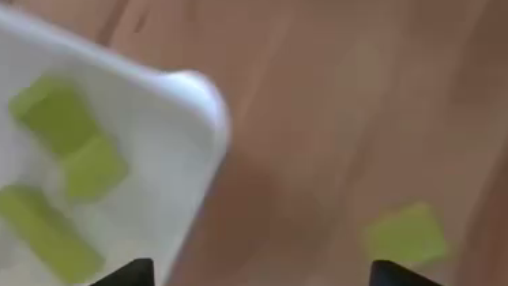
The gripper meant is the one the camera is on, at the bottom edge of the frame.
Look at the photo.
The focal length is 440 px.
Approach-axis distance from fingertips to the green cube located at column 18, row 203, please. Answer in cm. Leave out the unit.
11.3
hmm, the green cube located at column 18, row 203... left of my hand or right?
left
